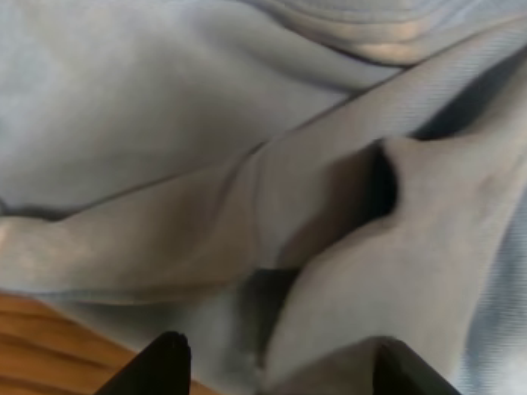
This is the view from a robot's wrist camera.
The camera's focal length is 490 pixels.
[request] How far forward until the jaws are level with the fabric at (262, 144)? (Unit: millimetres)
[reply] about 37 millimetres
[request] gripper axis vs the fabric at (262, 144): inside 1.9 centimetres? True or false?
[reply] false
